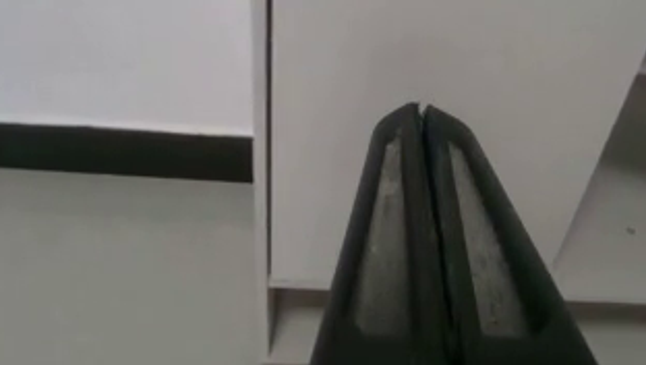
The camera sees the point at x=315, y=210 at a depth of 44.6 cm.
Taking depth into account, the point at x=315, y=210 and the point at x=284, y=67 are 11.3 cm apart.
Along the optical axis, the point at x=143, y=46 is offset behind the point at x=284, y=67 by 27.5 cm.
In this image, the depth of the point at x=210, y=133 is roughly 70.3 cm.
